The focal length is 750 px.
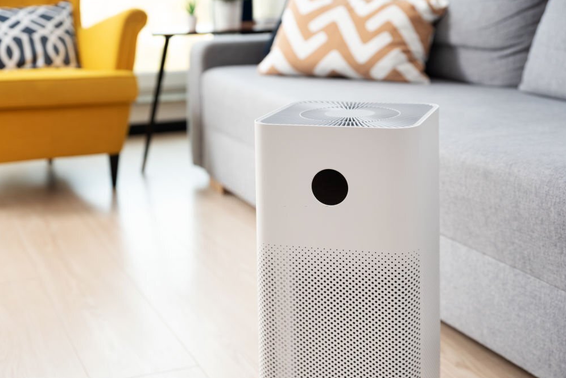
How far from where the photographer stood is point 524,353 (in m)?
1.34

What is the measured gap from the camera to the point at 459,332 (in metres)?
1.59

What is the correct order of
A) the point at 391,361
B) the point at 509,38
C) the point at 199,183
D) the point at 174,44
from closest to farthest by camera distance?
1. the point at 391,361
2. the point at 509,38
3. the point at 199,183
4. the point at 174,44

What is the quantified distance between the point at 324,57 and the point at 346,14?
0.51 feet

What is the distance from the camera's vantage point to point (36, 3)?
309 cm

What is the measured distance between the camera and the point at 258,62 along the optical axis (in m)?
2.93

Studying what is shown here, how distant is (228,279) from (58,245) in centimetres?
60

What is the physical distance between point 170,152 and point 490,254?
223 cm

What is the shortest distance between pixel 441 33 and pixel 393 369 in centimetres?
160

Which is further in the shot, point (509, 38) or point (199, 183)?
point (199, 183)

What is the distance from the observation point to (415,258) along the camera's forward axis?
1034mm

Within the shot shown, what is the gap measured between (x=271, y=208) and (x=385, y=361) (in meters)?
0.27

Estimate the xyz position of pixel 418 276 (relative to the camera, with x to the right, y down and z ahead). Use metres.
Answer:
(0.19, 0.12, 1.04)

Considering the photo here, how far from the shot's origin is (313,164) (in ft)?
3.38

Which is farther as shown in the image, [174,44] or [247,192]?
[174,44]

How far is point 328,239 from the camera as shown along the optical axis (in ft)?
3.43

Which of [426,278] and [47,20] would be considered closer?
[426,278]

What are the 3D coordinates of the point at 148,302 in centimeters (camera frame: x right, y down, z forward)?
(-32, 27, 179)

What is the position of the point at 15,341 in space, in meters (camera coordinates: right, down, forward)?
(-0.57, 0.32, 1.58)

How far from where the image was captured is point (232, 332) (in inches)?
63.7

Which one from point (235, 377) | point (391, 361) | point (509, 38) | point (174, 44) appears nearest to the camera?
point (391, 361)

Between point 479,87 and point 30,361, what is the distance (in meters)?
1.45

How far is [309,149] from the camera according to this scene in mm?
1028
